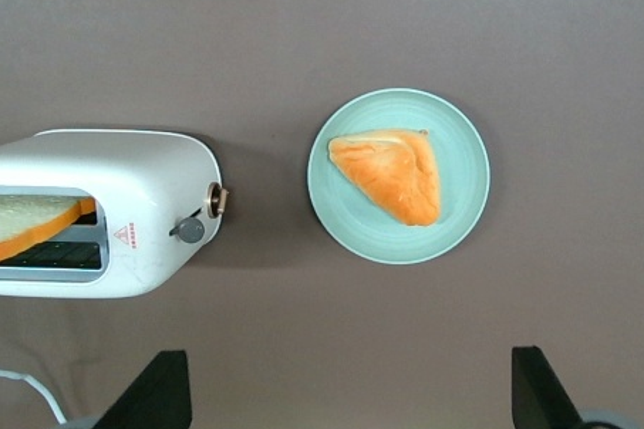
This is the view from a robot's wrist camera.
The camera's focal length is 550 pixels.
sideways alignment to the toaster button near (188, 229): Left 17.5 cm
the toaster button near (188, 229) ahead of fingertips along the gripper's pointing direction: 33.5 cm
